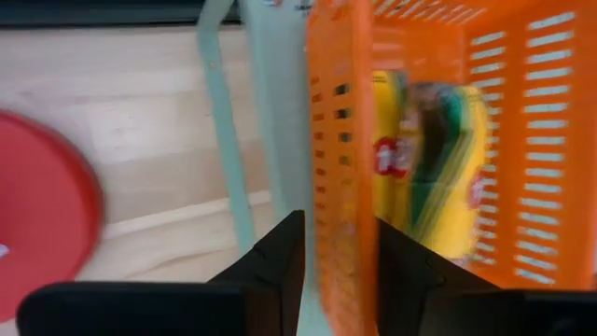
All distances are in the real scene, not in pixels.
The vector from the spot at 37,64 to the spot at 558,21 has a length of 34 cm.
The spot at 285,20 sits 14 cm from the camera.
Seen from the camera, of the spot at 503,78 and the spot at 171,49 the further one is the spot at 171,49.
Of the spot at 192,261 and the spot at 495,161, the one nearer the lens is the spot at 495,161.
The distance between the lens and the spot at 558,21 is 16 cm.
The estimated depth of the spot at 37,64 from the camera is 22 cm.
